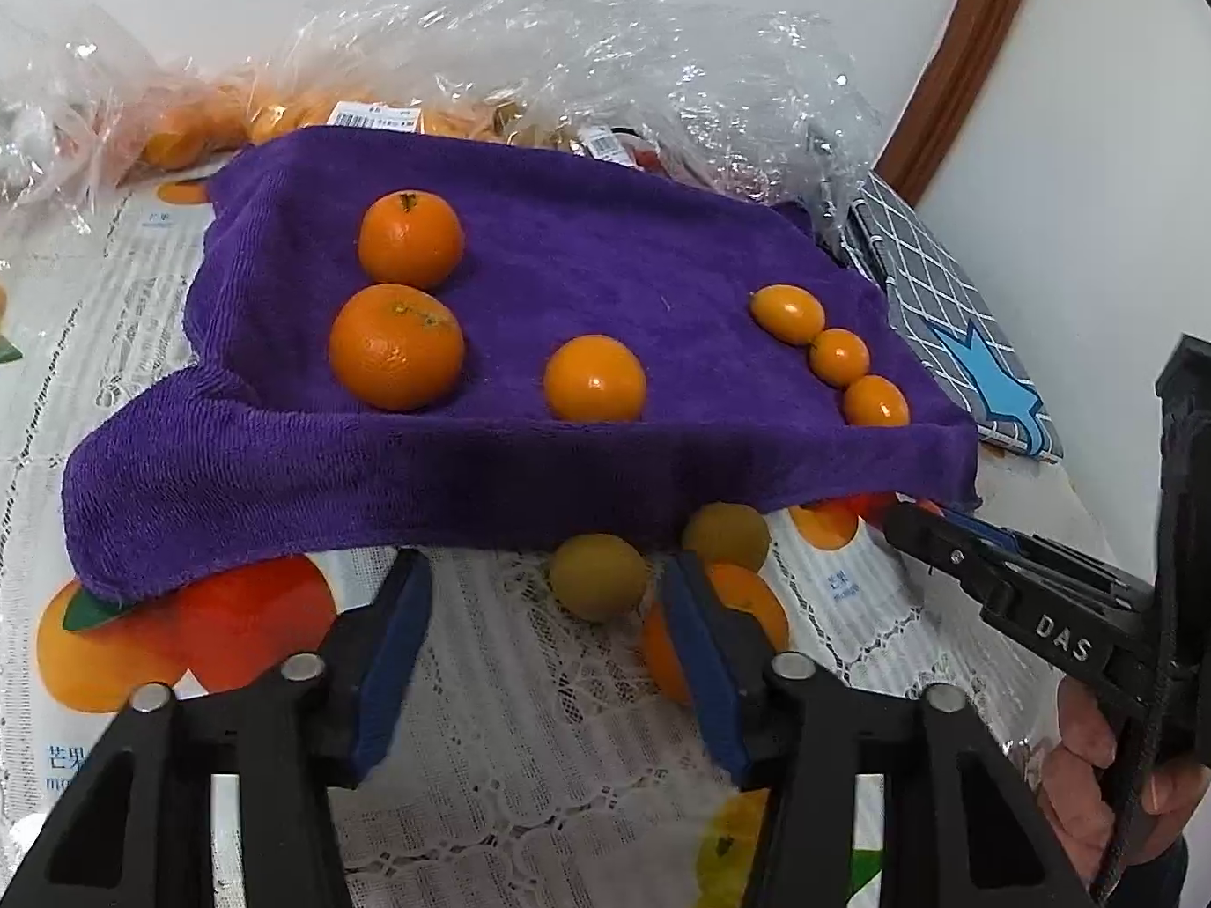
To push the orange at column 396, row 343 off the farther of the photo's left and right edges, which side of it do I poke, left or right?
left
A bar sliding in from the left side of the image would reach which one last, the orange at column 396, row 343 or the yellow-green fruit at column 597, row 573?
the yellow-green fruit
